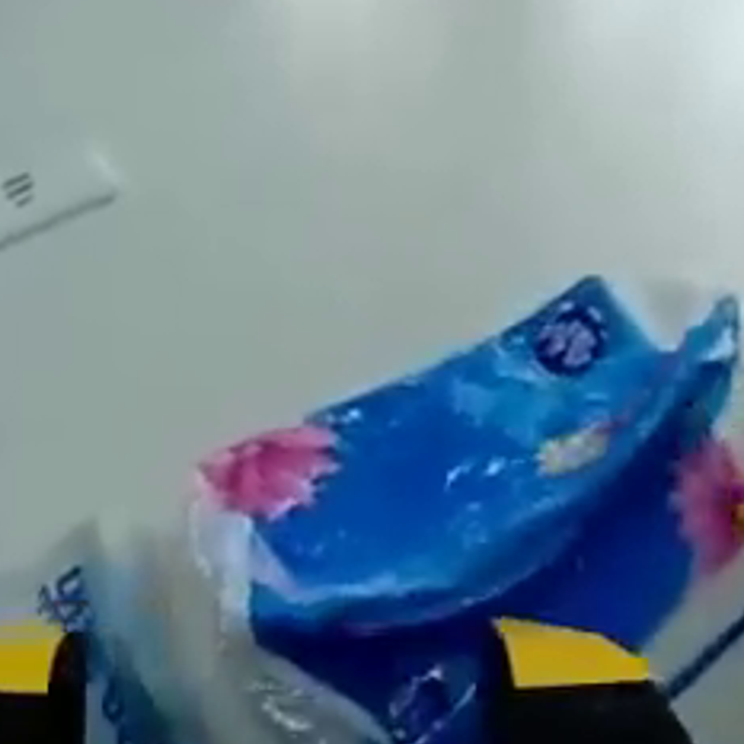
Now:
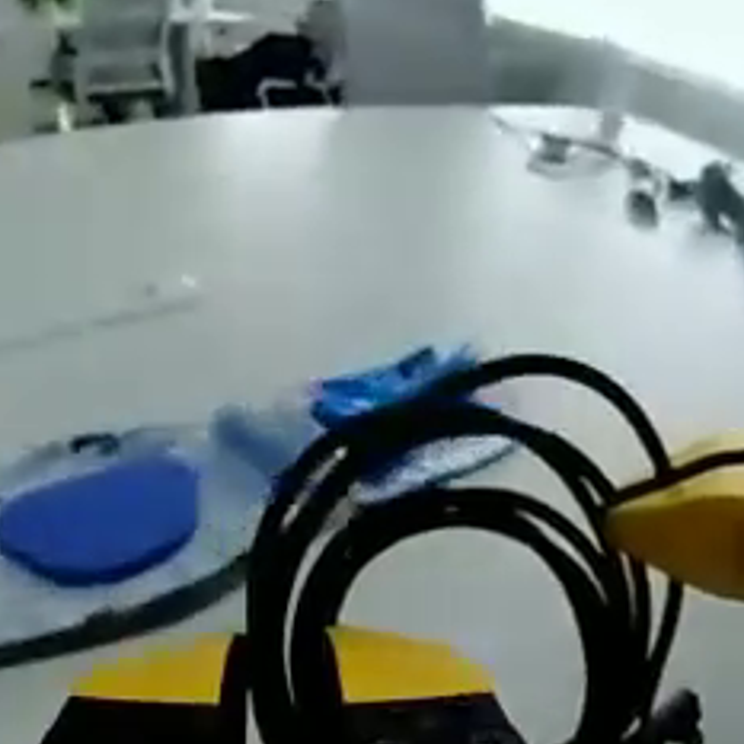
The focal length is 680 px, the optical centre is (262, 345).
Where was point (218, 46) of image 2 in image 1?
out of view
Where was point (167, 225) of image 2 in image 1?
[101, 55]
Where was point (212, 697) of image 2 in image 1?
on the gripper
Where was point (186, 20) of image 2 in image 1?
out of view
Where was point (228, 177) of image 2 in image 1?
out of view
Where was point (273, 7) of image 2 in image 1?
out of view
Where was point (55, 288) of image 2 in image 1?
out of view
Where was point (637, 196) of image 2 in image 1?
out of view
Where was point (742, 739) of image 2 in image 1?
out of view
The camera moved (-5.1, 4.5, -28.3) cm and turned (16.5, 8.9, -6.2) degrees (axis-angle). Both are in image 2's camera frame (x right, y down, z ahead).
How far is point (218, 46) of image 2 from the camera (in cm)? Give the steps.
Same point in image 1: out of view, so can't triangulate
Depth by eye ≈ 300.1 cm
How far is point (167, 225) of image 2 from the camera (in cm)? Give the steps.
Same point in image 1: (101, 55)
Lens distortion: too large to triangulate
Depth by eye ≈ 69.2 cm
